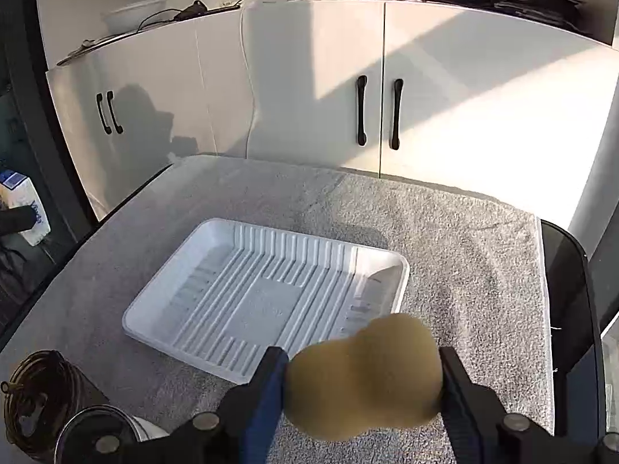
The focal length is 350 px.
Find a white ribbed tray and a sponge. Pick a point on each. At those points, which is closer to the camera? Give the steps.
White ribbed tray: at (241, 288), depth ≈ 39.2 cm
Sponge: at (381, 375), depth ≈ 9.7 cm
Comparison: 9.7 < 39.2
Answer: sponge
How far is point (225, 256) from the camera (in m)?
0.430
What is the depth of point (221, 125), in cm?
67.8
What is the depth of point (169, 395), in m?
0.291
